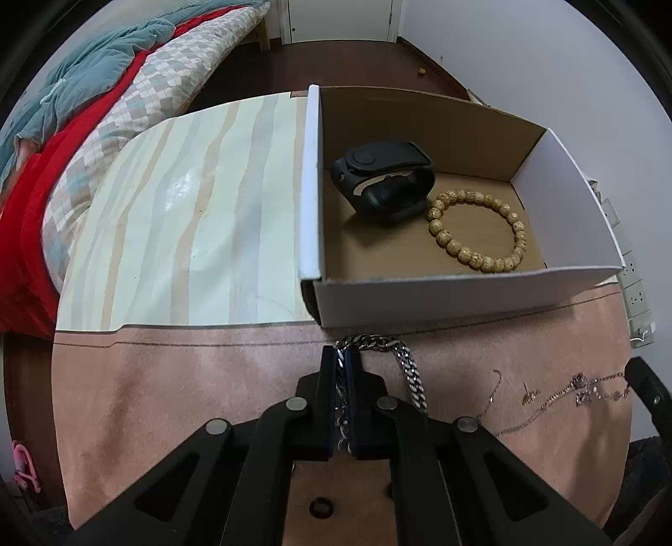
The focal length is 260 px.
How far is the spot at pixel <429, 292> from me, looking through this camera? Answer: 3.2 in
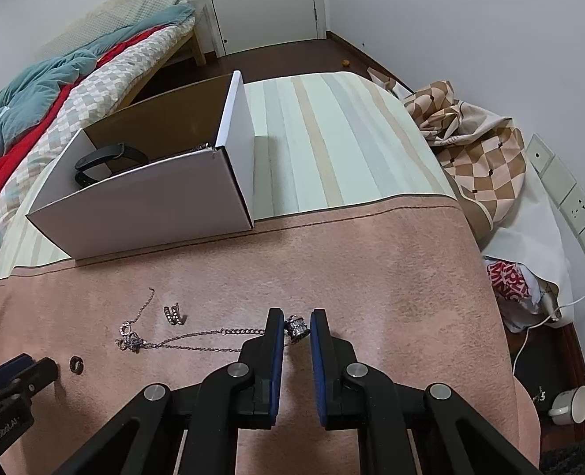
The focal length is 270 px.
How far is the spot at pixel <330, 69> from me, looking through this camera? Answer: 53.9 in
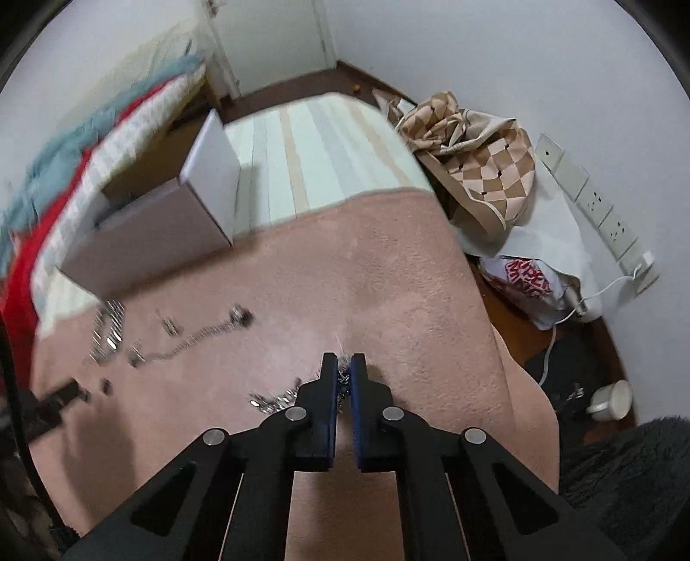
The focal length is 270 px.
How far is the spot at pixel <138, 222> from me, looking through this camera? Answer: 5.5 in
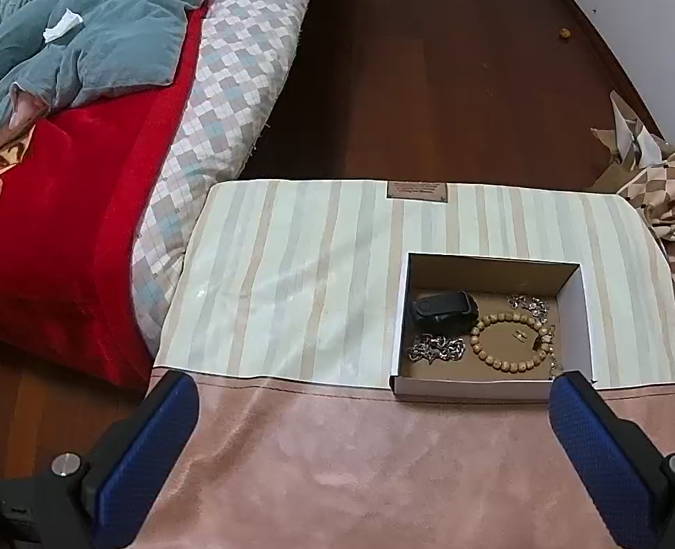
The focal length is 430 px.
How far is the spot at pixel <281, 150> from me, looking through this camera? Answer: 46.5 in
